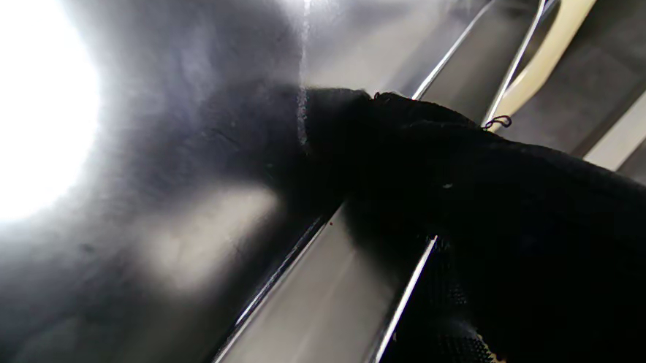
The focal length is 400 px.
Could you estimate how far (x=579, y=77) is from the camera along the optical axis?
710 mm

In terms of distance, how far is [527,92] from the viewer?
67.6 centimetres

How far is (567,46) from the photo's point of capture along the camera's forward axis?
0.699 m

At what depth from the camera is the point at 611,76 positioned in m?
0.689

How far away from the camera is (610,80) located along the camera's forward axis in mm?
687
